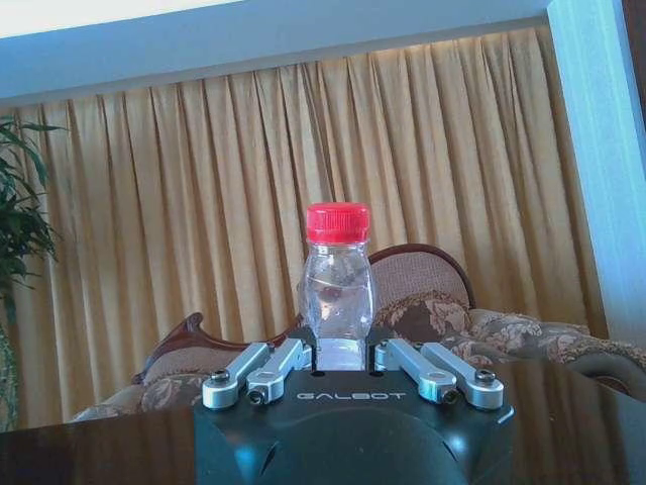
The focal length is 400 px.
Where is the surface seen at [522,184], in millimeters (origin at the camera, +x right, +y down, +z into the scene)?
(1297, -388, 2516)

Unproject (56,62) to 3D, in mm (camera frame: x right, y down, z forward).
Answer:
(-1371, -952, 2035)

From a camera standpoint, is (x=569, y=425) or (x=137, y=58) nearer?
(x=569, y=425)

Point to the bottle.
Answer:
[338,288]

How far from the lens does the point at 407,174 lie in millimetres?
2513

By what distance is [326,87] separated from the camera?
2563mm

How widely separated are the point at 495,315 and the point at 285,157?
153.8cm

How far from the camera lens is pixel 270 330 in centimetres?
246.0

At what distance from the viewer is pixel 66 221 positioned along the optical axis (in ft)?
8.267

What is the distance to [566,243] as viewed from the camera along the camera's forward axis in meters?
2.460

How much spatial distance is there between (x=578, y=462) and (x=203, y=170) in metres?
2.435

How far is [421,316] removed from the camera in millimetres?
1637

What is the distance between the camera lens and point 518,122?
253.0cm

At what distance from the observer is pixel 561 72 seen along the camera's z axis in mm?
2077

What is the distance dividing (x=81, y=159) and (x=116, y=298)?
937 millimetres

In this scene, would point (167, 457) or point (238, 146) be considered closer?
point (167, 457)

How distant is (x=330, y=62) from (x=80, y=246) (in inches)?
79.07

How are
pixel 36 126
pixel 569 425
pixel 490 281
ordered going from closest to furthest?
pixel 569 425 → pixel 36 126 → pixel 490 281
